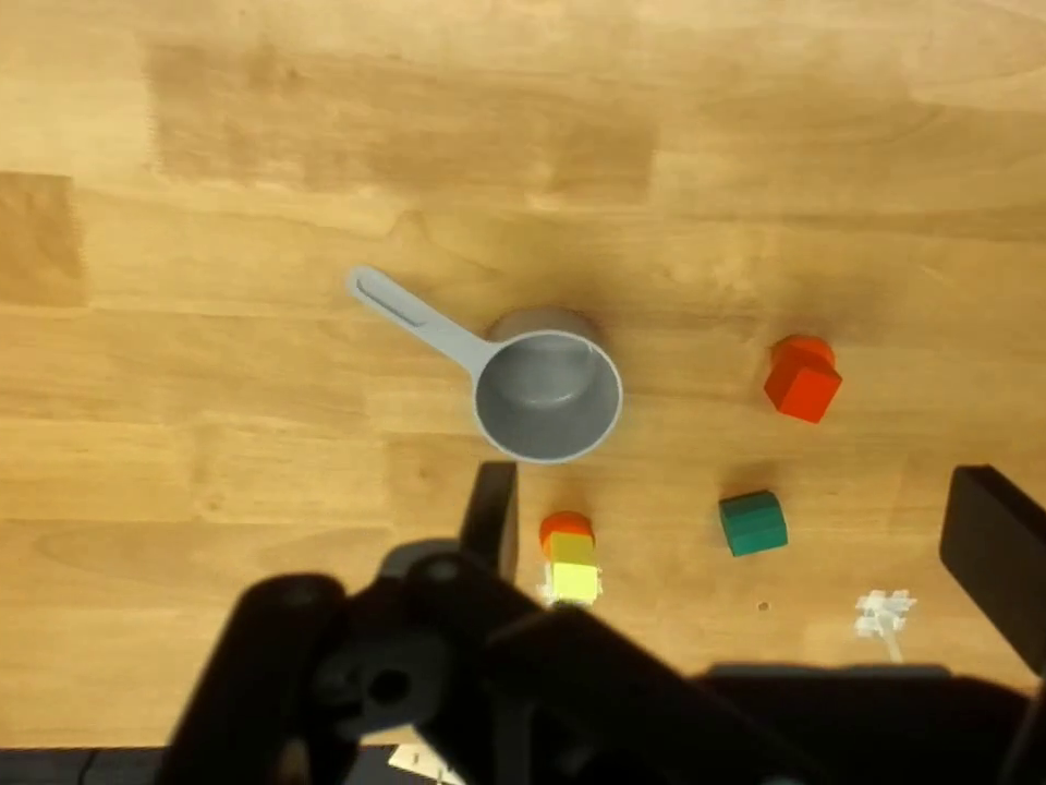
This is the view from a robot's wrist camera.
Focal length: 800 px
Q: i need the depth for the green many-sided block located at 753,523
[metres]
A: The depth of the green many-sided block located at 753,523 is 0.546 metres.
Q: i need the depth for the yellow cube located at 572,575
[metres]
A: The depth of the yellow cube located at 572,575 is 0.520 metres.
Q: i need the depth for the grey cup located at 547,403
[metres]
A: The depth of the grey cup located at 547,403 is 0.519 metres.
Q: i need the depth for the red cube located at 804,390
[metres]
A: The depth of the red cube located at 804,390 is 0.473 metres.
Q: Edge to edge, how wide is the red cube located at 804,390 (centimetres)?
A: The red cube located at 804,390 has a width of 4.5 centimetres.
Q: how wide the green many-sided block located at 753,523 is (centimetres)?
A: The green many-sided block located at 753,523 is approximately 4.3 centimetres in width.
